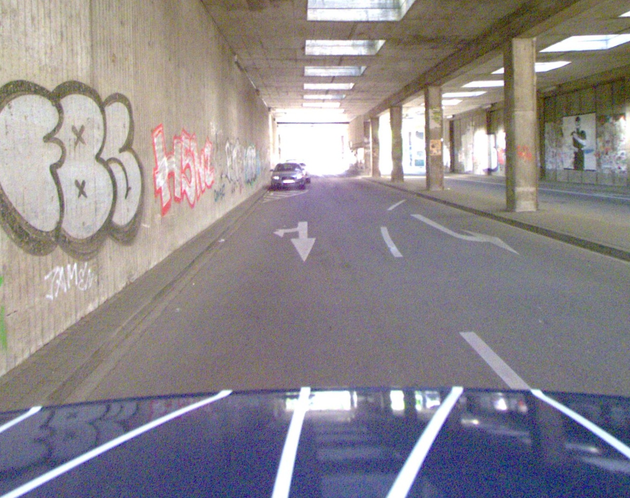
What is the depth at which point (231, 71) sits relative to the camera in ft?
42.7

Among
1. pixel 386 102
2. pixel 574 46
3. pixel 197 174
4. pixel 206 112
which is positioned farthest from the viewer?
pixel 386 102

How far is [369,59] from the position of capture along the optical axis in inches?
555

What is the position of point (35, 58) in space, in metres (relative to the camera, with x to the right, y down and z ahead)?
(-2.27, -1.52, 3.36)

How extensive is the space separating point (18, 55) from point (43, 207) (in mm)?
1212

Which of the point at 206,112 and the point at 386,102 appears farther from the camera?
the point at 386,102

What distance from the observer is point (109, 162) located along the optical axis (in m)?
4.82

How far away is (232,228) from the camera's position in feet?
35.2

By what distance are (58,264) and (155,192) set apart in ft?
8.87

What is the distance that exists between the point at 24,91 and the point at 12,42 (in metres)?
0.38

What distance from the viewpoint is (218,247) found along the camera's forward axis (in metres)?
8.96

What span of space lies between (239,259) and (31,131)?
4643 millimetres

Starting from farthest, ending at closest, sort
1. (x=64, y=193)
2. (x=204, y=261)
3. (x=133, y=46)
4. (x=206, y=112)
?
(x=206, y=112), (x=204, y=261), (x=133, y=46), (x=64, y=193)

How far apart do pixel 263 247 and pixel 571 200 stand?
11969mm

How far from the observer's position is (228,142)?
1261 centimetres

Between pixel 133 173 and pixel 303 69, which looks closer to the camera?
pixel 133 173

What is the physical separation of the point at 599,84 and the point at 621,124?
2.08 metres

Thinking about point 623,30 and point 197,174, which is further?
point 623,30

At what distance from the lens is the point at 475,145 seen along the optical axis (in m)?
34.2

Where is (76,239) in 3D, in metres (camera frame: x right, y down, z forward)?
(-2.23, -0.10, 4.18)

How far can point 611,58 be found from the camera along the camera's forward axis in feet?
50.3

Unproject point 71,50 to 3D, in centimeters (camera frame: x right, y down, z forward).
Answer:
(-228, -182, 386)

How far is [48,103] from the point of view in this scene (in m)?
3.59
